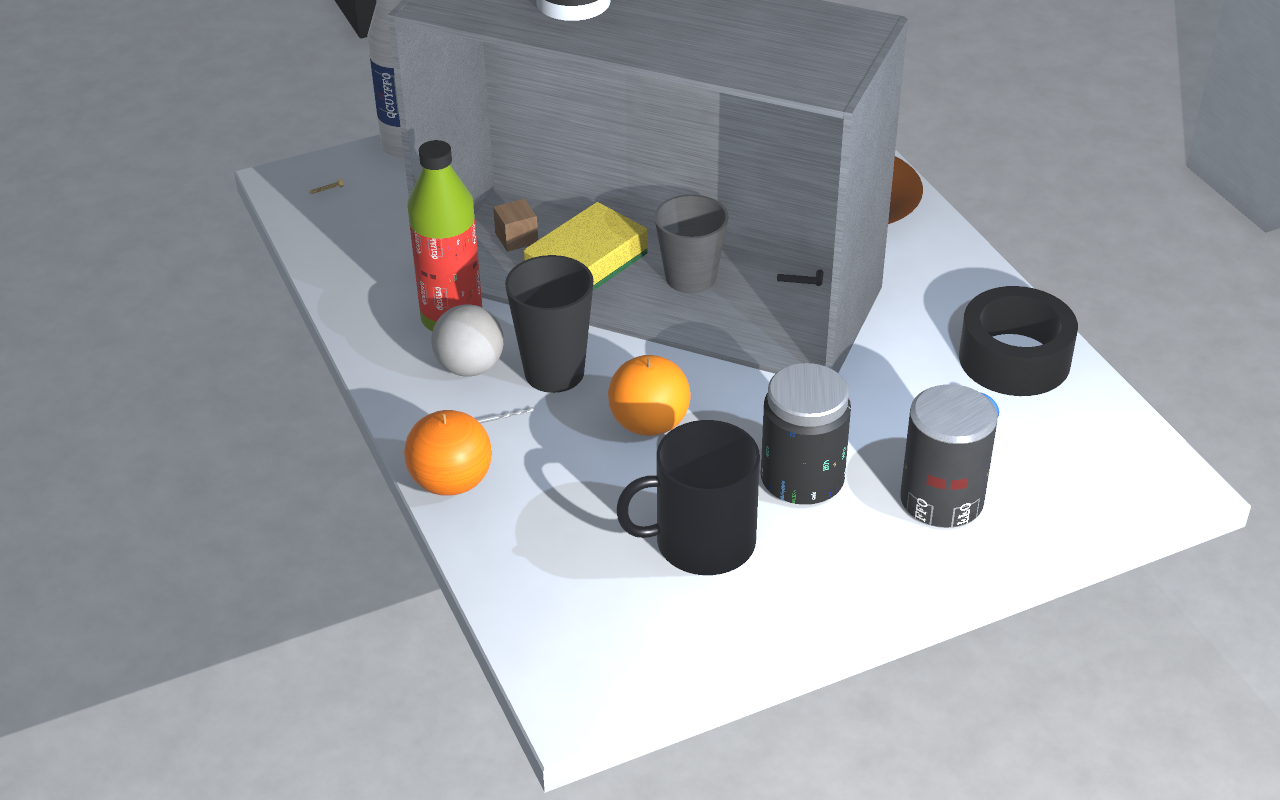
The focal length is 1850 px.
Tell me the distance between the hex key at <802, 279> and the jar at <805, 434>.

approx. 1.1 ft

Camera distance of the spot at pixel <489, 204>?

approx. 6.5 ft

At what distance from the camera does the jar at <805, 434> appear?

approx. 5.2 ft

